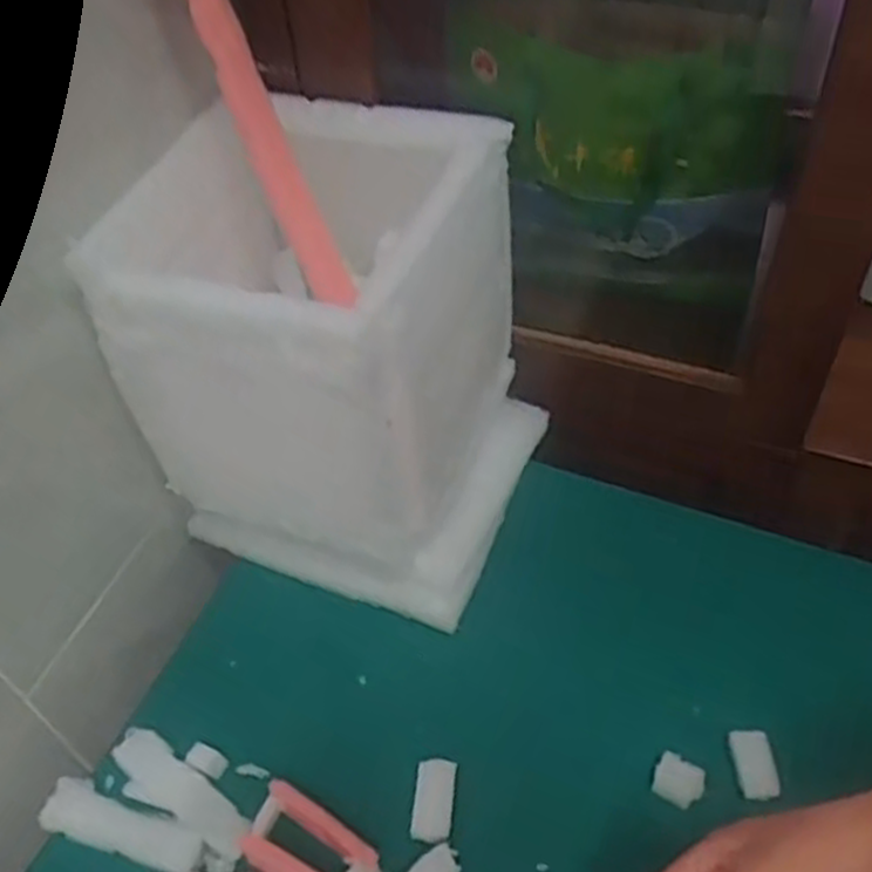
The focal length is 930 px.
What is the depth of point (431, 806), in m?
0.622
